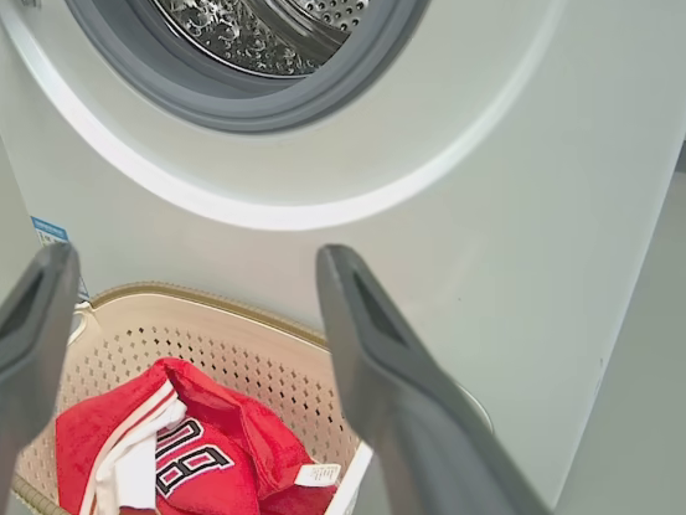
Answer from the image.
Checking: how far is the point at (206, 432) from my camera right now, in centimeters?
Around 49.4 cm.

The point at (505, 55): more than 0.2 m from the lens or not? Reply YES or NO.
YES

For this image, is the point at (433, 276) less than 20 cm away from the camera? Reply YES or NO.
NO

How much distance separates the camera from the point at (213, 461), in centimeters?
Depth: 47.7 cm.

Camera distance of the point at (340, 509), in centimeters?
Maybe 40.6 cm.

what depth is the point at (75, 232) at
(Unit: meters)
The depth is 0.617 m.

